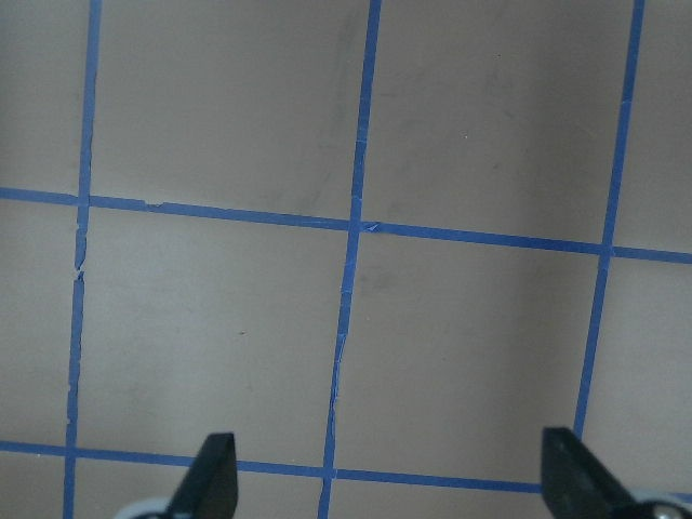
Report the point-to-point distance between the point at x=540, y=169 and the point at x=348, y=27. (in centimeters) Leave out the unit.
21.4
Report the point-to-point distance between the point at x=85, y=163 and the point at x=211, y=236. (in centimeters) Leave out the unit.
12.7
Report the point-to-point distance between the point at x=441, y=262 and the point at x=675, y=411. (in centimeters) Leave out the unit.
27.2
